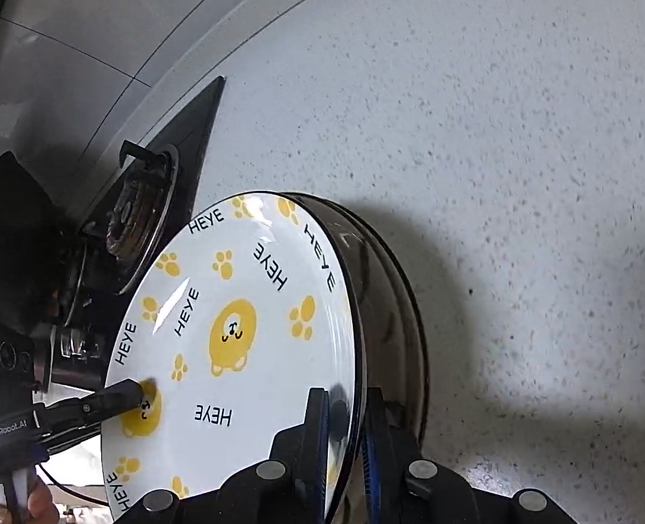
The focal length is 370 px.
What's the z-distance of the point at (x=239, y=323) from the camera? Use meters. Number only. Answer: 0.21
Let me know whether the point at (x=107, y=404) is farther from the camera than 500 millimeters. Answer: No
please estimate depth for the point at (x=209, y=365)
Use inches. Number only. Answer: 9
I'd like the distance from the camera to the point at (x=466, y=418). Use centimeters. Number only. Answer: 15
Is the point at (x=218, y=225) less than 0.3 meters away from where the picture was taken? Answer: Yes
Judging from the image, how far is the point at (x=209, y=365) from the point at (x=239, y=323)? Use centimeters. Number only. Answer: 4
